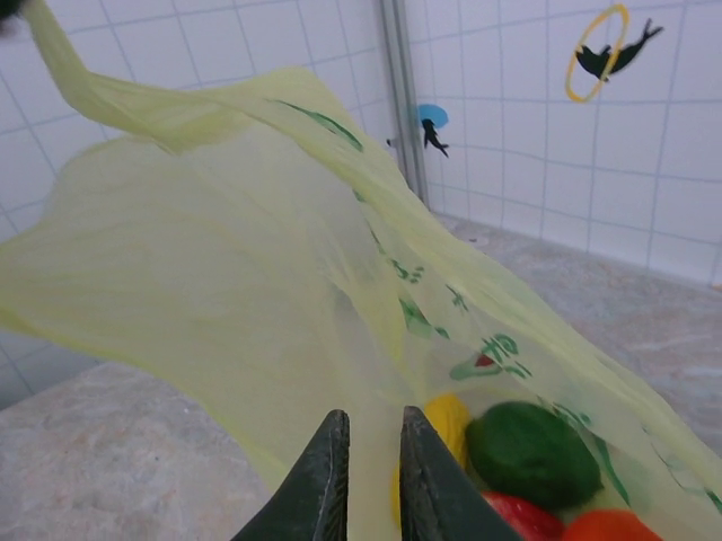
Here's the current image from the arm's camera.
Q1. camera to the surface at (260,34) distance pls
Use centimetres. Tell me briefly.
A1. The depth is 61.6cm.

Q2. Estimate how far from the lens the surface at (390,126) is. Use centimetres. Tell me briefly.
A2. I'd say 79.1cm.

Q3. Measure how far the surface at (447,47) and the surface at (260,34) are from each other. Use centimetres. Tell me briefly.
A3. Straight line: 27.8cm.

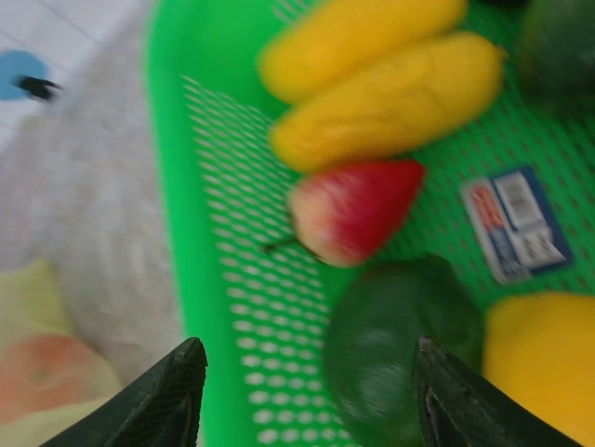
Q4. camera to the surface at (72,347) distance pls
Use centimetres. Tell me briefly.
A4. The depth is 30.6cm.

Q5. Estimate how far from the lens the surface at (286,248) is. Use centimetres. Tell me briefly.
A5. I'd say 20.0cm.

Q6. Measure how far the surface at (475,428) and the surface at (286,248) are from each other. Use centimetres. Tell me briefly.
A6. Straight line: 14.6cm.

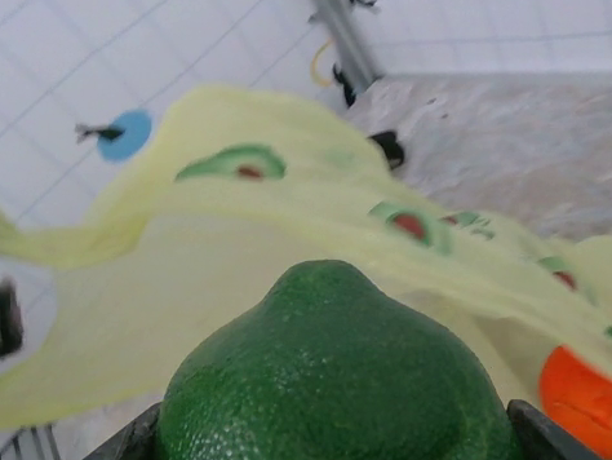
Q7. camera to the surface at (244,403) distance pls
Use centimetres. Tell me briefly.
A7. The depth is 7.3cm.

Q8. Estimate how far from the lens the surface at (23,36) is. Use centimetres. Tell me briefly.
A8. I'd say 61.0cm.

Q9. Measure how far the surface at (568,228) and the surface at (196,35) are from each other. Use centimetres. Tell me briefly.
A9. Straight line: 55.0cm.

